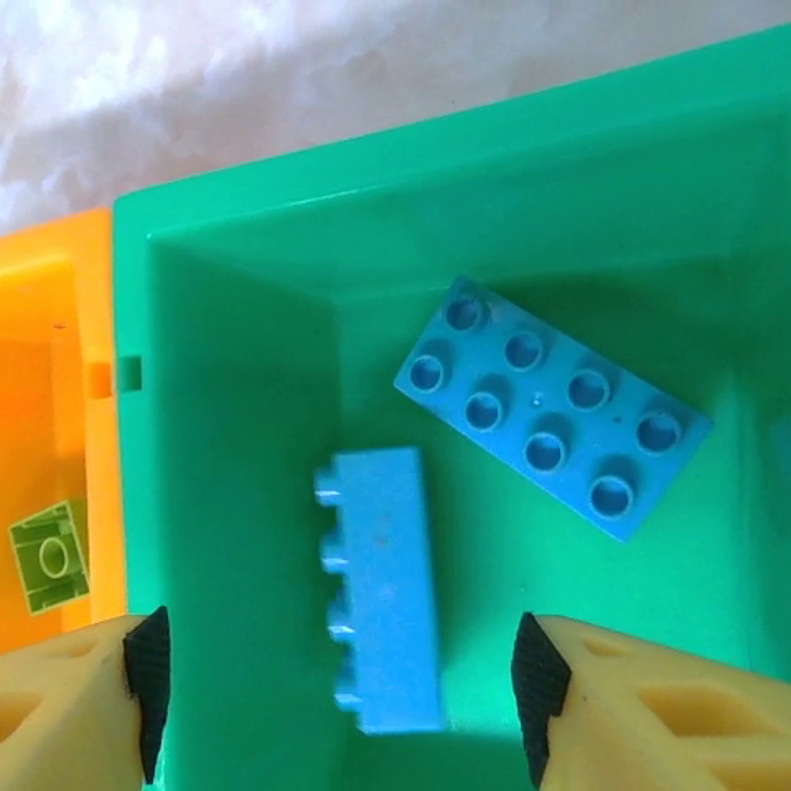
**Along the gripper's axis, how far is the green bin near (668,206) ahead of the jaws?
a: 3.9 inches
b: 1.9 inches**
b

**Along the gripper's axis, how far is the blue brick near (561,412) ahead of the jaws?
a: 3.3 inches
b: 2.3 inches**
b

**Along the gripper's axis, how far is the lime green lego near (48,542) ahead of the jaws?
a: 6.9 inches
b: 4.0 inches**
b

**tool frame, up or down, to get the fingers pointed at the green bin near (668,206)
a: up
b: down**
a

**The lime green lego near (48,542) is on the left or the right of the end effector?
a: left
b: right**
a

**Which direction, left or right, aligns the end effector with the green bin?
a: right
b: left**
a

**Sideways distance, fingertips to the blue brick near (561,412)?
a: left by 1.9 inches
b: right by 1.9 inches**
b

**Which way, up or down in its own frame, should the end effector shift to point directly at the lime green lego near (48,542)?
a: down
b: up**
a

